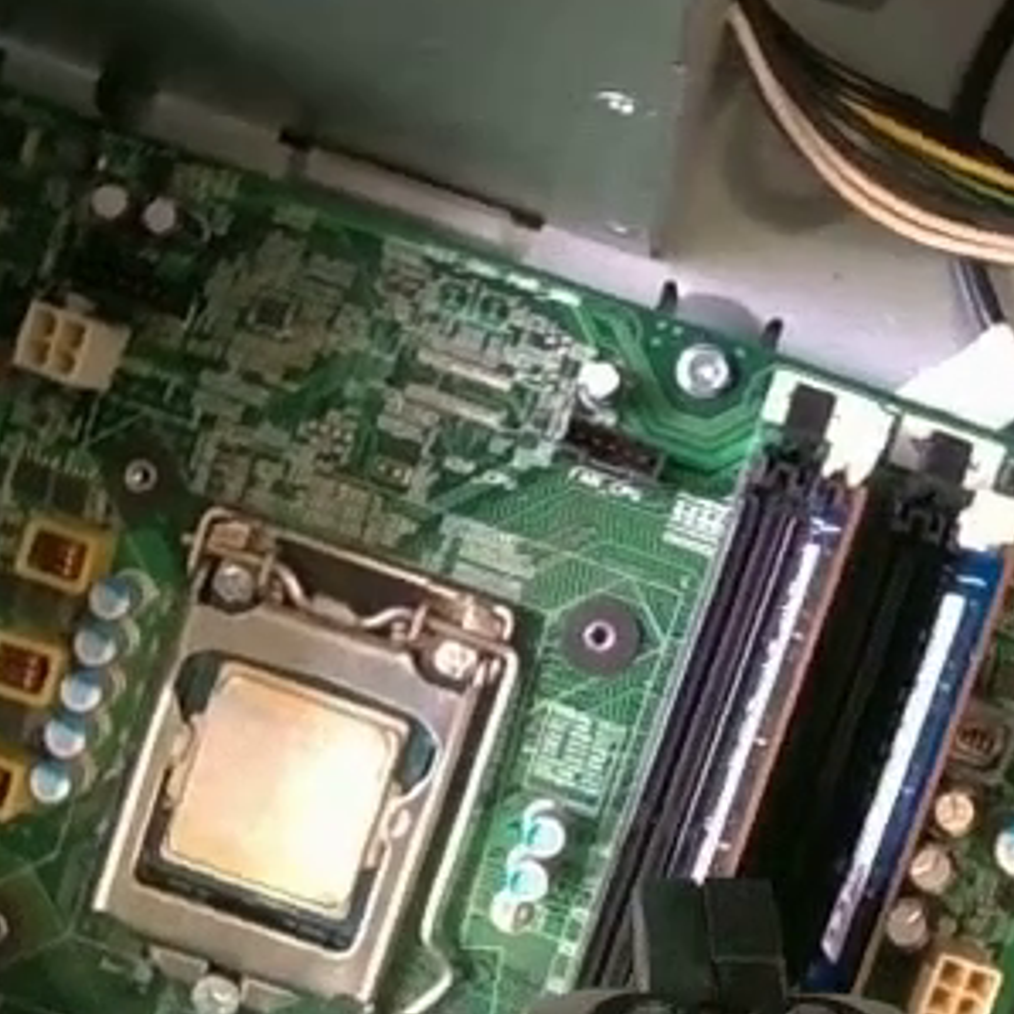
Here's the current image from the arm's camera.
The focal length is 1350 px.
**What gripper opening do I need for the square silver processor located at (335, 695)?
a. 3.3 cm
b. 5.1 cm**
b

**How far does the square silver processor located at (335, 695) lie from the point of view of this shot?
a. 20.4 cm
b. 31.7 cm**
a

